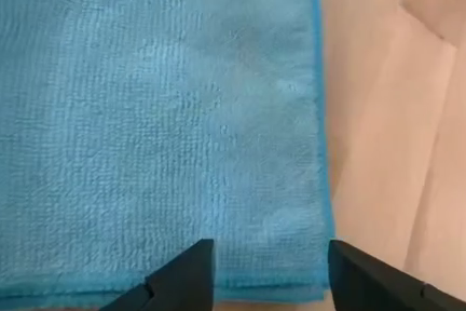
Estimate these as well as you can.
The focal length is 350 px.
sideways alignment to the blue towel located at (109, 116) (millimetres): 56 to the left
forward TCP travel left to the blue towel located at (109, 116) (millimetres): 27
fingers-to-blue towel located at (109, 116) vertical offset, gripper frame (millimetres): 39 up
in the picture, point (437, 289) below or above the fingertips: below
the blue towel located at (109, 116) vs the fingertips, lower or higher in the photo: higher
